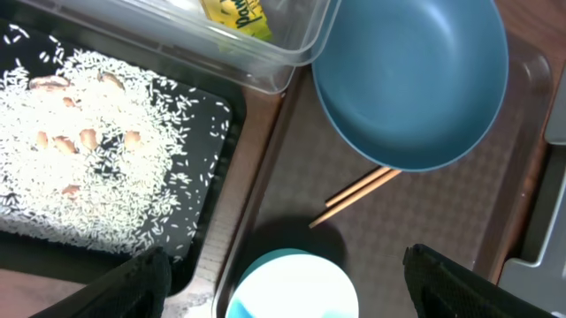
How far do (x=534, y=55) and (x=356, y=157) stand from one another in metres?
0.258

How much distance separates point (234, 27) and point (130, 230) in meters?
0.203

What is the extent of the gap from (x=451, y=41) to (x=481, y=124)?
97 millimetres

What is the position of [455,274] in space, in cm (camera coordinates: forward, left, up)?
(7.1, -4.2, -2.9)

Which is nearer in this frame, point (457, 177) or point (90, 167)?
point (90, 167)

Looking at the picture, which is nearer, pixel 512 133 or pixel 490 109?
pixel 490 109

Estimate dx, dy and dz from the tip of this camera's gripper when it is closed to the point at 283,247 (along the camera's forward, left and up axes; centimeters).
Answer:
(19.6, 0.1, -5.6)

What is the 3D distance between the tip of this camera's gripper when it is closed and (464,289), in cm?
5.2

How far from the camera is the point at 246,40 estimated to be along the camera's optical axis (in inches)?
6.80

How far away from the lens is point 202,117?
0.269 m

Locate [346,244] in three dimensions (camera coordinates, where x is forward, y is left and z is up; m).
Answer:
(0.307, -0.065, -0.090)

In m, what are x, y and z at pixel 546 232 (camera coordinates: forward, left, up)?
(0.327, -0.300, -0.084)

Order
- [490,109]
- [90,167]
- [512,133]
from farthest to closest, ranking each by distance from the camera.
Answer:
[512,133], [490,109], [90,167]

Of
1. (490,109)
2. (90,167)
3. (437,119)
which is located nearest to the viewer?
(90,167)

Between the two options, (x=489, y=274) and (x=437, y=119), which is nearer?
(x=437, y=119)

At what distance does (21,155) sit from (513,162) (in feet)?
1.677

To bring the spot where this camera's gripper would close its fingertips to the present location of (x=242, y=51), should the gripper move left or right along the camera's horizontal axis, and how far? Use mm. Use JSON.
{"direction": "left", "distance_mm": 30}

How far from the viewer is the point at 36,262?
0.238 metres

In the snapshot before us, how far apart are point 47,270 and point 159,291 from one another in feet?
0.730

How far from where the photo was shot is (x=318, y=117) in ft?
0.960

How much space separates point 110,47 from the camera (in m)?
0.246

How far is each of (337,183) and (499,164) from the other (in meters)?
0.210

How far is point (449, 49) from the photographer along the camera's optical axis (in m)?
0.308

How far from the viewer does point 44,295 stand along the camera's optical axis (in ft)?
0.816

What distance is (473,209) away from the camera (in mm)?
340

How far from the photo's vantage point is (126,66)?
0.825 feet

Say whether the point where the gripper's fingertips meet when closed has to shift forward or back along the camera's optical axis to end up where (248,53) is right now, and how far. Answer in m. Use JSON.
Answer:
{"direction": "forward", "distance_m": 0.111}
